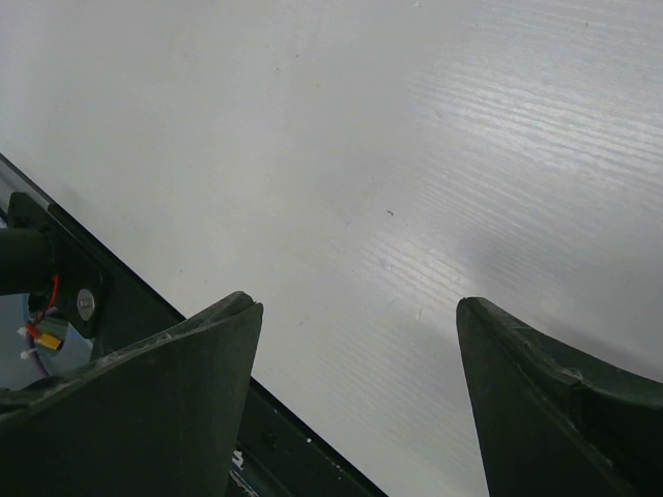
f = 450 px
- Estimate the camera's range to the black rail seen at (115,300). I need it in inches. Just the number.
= 16.0
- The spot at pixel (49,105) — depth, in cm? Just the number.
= 47.3
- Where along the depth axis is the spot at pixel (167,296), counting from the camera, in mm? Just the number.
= 366
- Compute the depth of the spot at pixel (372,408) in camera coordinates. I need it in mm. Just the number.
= 255
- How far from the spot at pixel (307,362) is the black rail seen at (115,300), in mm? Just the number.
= 216
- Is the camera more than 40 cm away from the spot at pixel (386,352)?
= no
